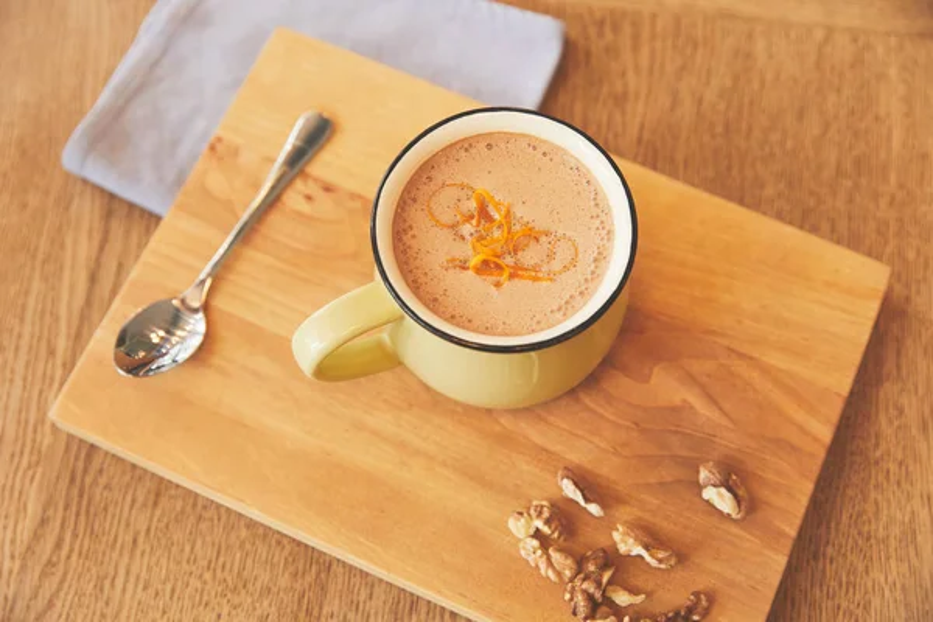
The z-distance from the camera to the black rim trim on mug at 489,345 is 484 millimetres.
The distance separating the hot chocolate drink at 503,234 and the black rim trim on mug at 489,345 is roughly 46 millimetres.
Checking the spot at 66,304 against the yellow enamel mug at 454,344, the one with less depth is the yellow enamel mug at 454,344.
